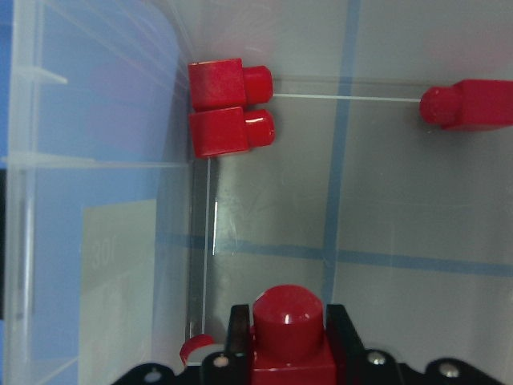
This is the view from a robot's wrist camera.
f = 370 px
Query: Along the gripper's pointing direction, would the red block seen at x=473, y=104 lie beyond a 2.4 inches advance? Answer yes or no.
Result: Yes.
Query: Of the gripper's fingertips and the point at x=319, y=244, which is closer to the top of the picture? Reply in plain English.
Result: The point at x=319, y=244 is nearer the top of the picture than the gripper's fingertips.
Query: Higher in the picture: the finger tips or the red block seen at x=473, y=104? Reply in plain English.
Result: The red block seen at x=473, y=104 is higher in the picture.
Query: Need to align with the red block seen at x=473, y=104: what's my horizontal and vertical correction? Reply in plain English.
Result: About 5.2 inches right and 4.2 inches up.
